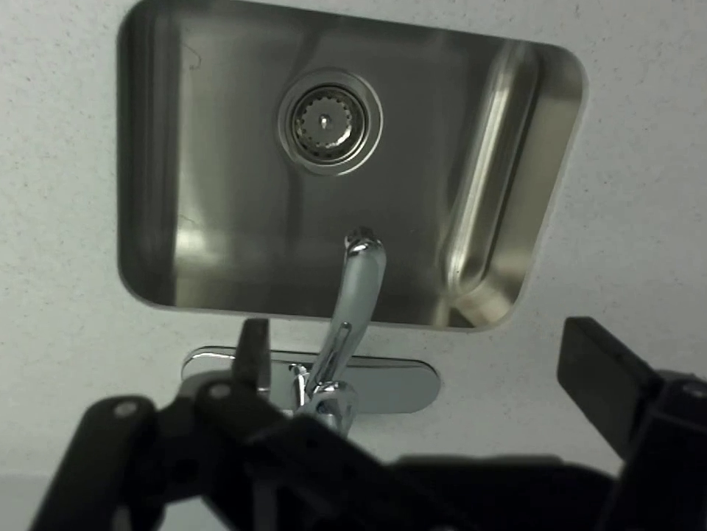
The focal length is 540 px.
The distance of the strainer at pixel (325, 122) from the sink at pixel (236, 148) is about 10 cm.
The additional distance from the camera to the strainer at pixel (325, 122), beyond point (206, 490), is 49 cm.
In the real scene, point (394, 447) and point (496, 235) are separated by 26 cm, point to point.
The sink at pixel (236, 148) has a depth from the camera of 59 cm.
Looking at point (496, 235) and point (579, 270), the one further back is point (496, 235).
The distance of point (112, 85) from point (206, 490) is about 38 cm.
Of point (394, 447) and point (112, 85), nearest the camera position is point (112, 85).
